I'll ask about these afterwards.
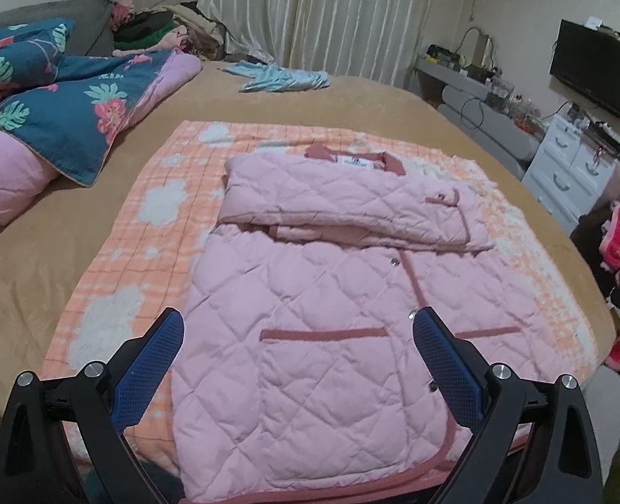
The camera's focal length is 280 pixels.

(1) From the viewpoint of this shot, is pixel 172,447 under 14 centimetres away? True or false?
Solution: false
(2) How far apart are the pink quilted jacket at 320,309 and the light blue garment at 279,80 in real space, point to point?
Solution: 112.7 centimetres
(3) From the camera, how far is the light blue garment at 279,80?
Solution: 107.9 centimetres
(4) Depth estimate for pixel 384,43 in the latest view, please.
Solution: 223.0 centimetres
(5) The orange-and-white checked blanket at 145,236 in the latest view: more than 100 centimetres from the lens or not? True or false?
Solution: false
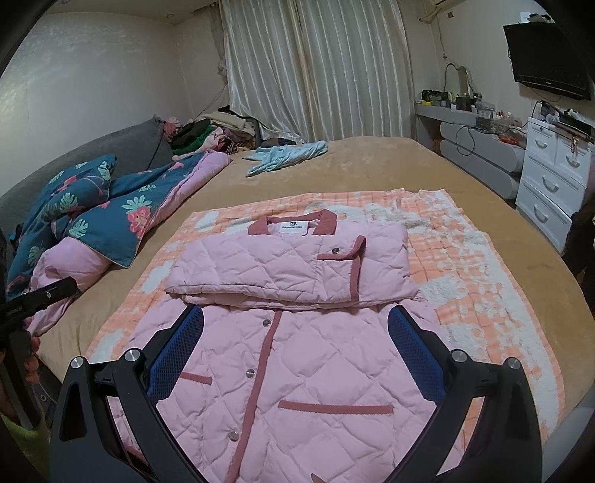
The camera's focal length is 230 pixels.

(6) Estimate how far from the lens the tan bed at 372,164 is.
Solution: 102.4 centimetres
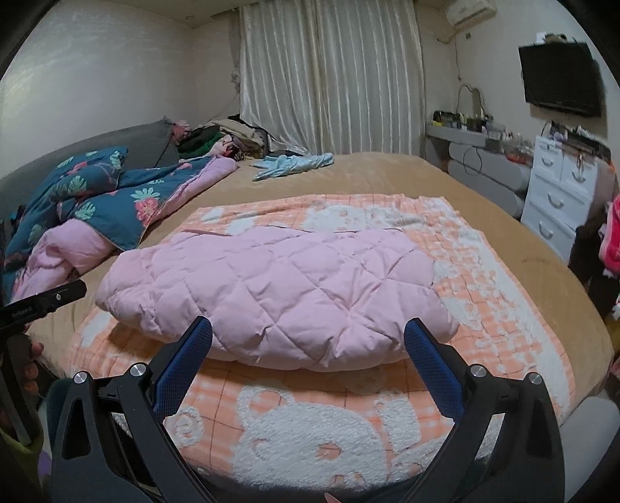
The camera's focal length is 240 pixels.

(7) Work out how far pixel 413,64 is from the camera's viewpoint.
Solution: 197.1 centimetres
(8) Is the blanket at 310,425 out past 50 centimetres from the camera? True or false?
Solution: false
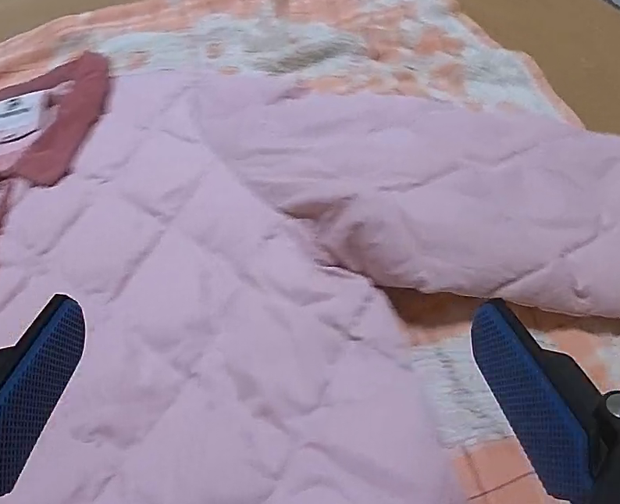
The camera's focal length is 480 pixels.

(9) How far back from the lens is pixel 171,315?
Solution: 26.9 centimetres
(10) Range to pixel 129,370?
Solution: 24.8 centimetres
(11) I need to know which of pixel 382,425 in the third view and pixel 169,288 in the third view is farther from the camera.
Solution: pixel 169,288 in the third view
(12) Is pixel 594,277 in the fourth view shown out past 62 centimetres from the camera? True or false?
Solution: false
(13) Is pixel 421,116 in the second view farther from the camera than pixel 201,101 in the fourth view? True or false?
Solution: true
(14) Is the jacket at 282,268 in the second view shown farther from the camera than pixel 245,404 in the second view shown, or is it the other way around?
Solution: the jacket at 282,268 in the second view shown
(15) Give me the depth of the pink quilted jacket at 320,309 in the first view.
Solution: 32.4 centimetres
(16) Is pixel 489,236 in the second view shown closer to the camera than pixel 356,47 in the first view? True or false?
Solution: true
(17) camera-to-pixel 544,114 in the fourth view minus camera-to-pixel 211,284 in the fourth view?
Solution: 10.7 centimetres
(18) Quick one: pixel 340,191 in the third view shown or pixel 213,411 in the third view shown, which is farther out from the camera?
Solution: pixel 340,191 in the third view shown
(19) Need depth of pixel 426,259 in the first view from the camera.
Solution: 43.6 centimetres
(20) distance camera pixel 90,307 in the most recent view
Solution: 27.4 centimetres
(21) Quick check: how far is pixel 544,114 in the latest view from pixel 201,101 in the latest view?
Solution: 30.6 centimetres
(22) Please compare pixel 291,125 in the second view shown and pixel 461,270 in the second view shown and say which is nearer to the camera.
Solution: pixel 461,270 in the second view shown
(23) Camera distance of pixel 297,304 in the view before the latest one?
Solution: 28.3 centimetres
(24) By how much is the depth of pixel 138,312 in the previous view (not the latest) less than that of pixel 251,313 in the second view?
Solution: 10.8 centimetres
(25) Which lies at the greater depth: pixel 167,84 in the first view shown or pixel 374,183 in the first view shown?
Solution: pixel 167,84 in the first view shown
